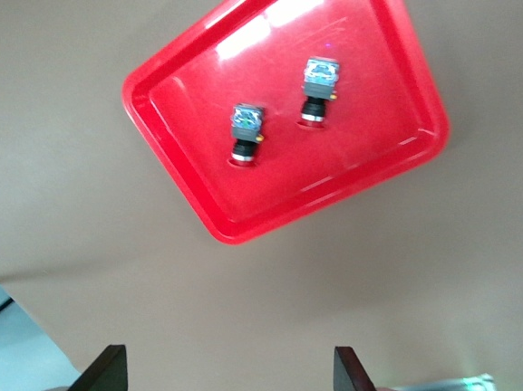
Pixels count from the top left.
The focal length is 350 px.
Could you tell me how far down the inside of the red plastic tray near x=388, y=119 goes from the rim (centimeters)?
2.9 centimeters

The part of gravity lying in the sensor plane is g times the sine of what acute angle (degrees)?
25 degrees

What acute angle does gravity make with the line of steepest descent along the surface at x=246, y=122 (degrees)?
82 degrees

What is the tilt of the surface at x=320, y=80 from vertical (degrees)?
87 degrees

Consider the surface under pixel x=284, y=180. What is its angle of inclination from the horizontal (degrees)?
1 degree

